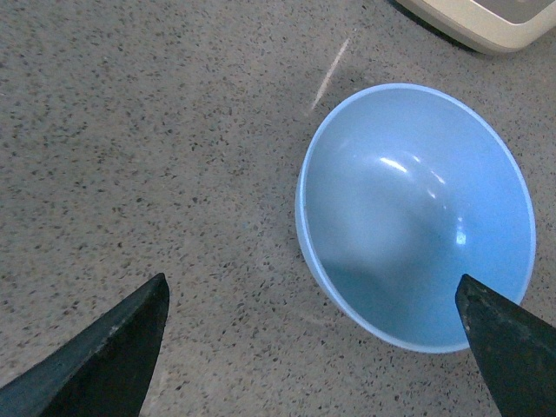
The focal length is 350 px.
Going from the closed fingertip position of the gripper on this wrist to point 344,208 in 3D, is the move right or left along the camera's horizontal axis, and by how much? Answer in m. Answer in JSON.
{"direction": "right", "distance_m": 0.032}

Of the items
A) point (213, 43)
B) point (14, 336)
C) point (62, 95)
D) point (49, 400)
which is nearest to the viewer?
point (49, 400)

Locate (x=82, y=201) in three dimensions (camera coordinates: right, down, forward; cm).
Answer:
(-10.1, -0.6, 17.9)

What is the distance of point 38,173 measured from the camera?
177 millimetres

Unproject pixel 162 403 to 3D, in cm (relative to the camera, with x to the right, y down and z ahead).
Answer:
(-5.6, 9.2, 16.7)

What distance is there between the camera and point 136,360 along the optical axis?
82mm

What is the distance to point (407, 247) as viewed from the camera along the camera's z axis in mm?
220

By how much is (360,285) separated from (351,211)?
0.149 ft

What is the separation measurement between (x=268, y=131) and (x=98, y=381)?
0.175m

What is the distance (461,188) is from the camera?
216 mm

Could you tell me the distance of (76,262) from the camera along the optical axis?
0.562ft

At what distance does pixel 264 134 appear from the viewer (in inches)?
8.52

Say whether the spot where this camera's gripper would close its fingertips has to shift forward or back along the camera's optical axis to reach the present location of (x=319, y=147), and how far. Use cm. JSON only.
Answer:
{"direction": "forward", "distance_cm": 6.5}

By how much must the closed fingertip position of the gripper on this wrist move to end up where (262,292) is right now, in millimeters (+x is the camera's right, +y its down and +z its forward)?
(-17, 22, 91)

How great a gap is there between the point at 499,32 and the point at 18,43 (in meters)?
0.309

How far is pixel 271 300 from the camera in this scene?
193 mm

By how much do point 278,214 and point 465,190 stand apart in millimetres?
118

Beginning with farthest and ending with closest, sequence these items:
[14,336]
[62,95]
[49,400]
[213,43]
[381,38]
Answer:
1. [381,38]
2. [213,43]
3. [62,95]
4. [14,336]
5. [49,400]

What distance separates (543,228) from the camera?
262mm

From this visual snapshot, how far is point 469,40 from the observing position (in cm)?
26.0

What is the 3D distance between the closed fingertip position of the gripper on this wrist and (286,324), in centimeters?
9.9

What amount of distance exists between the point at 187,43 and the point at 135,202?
10.8 cm

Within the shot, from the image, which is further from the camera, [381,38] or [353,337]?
[381,38]

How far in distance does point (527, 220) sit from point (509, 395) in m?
0.138

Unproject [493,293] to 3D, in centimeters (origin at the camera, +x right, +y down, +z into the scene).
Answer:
(5.6, 2.1, 8.9)

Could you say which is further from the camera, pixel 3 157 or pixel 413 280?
pixel 413 280

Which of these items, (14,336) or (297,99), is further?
(297,99)
